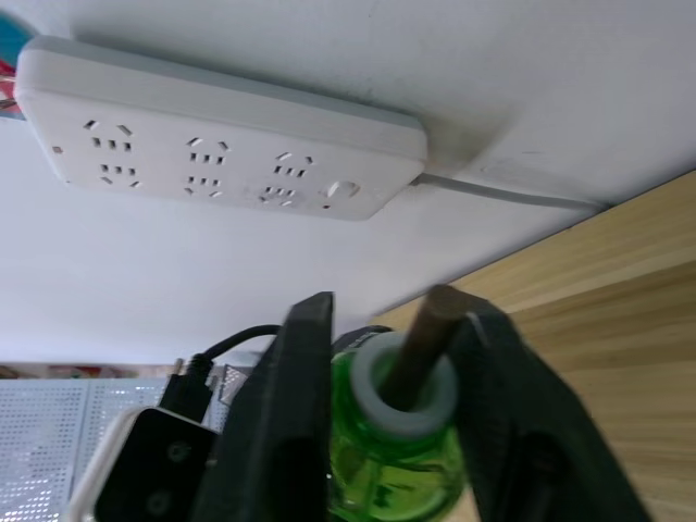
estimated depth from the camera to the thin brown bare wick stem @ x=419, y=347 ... 0.074 m
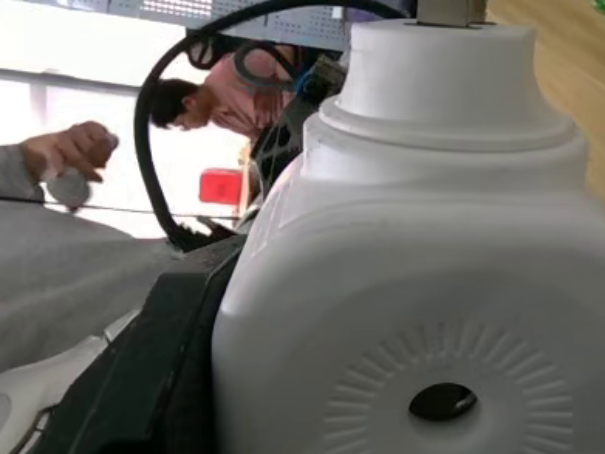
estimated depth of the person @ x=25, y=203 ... 0.923 m
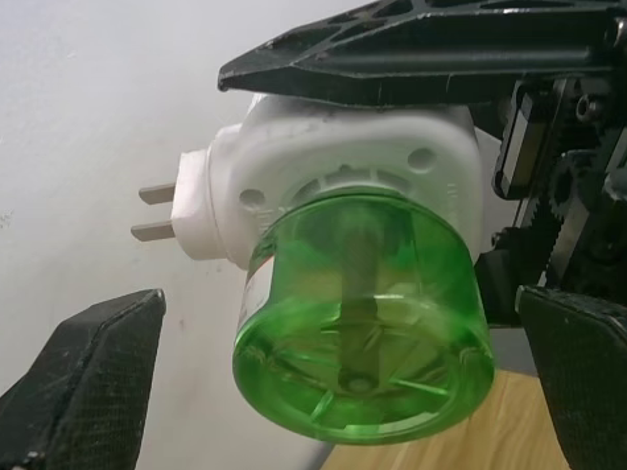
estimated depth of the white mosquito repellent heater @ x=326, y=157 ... 0.100 m
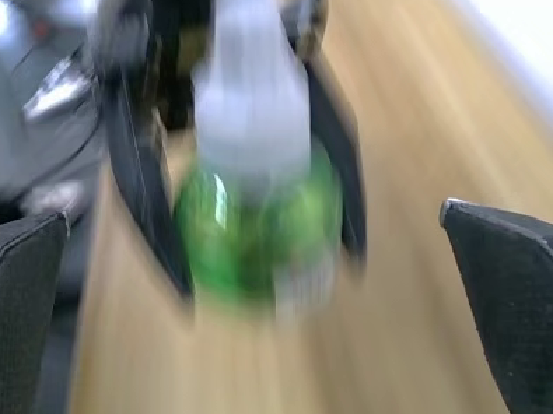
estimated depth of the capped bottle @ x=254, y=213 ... 0.131 m
